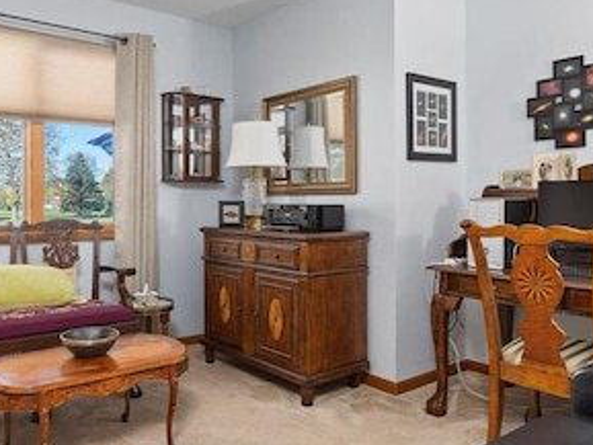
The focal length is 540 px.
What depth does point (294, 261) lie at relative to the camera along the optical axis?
3167 millimetres

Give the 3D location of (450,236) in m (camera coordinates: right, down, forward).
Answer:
(1.01, 0.09, 3.76)

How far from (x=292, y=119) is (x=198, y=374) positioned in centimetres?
190

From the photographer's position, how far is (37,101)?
338 cm

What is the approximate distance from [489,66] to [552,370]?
2.11m

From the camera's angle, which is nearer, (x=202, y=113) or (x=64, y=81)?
(x=64, y=81)

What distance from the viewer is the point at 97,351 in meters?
2.27

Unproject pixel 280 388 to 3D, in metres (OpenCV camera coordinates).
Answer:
(-0.12, 1.02, 3.36)

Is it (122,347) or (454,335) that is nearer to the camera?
(122,347)

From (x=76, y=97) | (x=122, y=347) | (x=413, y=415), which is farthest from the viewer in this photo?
(x=76, y=97)

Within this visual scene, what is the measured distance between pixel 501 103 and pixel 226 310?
2.27m

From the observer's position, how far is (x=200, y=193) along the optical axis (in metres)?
4.31

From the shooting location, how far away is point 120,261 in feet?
11.9

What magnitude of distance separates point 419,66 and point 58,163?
251cm

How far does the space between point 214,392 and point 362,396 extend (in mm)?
875

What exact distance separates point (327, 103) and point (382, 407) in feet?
6.39

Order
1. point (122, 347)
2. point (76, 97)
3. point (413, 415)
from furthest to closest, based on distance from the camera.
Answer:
point (76, 97) → point (413, 415) → point (122, 347)

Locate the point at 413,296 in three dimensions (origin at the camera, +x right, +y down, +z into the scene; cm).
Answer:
(70, 45, 347)

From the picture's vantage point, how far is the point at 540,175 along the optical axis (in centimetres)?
334

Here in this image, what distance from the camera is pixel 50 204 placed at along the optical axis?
356 centimetres

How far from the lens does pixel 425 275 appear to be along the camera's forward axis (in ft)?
11.7

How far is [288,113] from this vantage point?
13.0 ft

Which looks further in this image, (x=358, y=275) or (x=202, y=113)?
(x=202, y=113)
